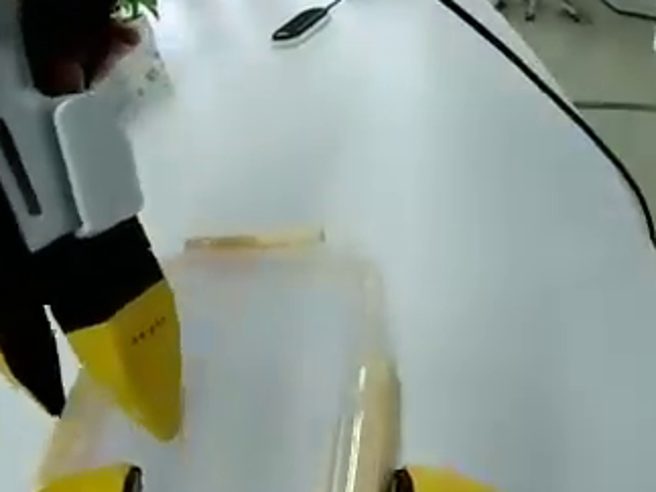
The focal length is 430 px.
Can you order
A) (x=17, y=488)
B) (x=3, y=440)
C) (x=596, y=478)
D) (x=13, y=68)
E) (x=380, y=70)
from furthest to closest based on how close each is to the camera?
1. (x=380, y=70)
2. (x=3, y=440)
3. (x=17, y=488)
4. (x=596, y=478)
5. (x=13, y=68)

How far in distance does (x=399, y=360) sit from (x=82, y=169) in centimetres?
17.1

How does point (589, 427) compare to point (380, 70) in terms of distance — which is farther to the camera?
point (380, 70)

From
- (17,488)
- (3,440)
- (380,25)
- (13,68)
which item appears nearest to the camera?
(13,68)

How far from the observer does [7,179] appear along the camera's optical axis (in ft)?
0.264

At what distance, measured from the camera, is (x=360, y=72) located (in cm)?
42.6

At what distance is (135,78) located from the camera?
492 mm

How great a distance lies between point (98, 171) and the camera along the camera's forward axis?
8.2cm

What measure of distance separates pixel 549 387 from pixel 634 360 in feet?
0.177

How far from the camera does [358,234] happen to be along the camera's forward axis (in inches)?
10.61

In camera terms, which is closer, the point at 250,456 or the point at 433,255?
the point at 250,456

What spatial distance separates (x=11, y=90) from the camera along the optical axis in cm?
7.0

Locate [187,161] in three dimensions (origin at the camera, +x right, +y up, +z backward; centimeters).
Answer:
(-12.6, 7.8, -37.4)

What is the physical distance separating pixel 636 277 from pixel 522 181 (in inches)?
4.04

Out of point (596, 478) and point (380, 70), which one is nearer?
point (596, 478)

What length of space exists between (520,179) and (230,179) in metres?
0.221

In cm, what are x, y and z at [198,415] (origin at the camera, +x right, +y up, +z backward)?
(-6.6, -8.8, -20.3)

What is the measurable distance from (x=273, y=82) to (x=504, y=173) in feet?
0.919

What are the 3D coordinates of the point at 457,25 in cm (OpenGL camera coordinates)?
(17.3, 28.1, -48.4)

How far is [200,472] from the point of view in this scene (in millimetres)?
181

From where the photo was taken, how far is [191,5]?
91.0 centimetres

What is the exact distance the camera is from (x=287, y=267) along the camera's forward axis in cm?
26.2

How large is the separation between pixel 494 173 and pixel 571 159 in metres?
0.068
